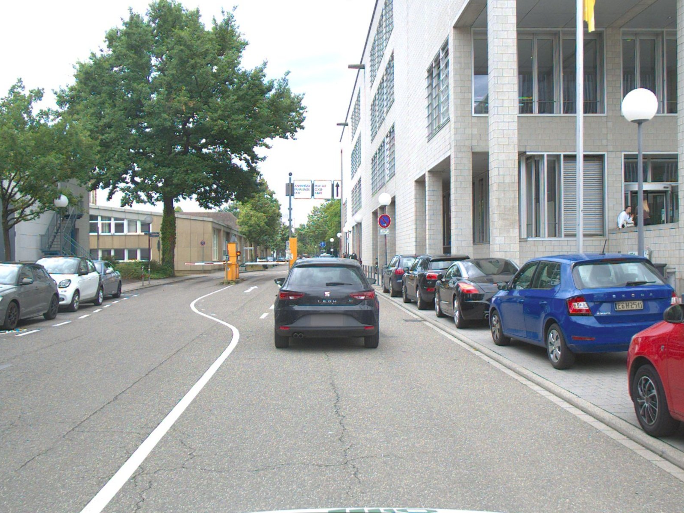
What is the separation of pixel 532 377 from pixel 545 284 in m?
1.20

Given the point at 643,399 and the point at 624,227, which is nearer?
the point at 643,399

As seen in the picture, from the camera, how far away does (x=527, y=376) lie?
882 centimetres

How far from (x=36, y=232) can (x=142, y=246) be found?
2259cm

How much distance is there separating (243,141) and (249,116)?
1600mm

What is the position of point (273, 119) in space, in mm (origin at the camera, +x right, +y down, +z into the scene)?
(-4672, -8938, 47099)

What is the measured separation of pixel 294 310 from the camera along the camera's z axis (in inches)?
420

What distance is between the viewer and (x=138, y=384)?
815 cm

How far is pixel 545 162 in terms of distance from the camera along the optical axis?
29148 millimetres

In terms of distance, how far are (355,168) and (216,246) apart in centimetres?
1722

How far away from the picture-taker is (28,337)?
535 inches

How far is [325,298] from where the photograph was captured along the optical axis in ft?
34.6

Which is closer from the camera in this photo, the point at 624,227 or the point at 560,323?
the point at 560,323

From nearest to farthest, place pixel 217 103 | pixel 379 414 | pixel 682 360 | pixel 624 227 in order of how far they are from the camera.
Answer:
pixel 682 360, pixel 379 414, pixel 624 227, pixel 217 103

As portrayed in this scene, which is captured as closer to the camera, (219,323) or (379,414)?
(379,414)

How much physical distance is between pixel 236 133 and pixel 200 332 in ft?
98.0

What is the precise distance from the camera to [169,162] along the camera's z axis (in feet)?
147

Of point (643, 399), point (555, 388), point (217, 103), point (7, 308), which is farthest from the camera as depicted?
point (217, 103)

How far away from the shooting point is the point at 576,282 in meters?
9.00

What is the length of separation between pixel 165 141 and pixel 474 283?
34.7 meters

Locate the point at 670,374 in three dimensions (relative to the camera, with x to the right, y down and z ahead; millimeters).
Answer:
(2662, 910, 5572)

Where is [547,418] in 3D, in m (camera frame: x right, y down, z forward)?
(1.93, 1.44, 6.47)

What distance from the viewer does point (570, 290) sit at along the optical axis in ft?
29.6
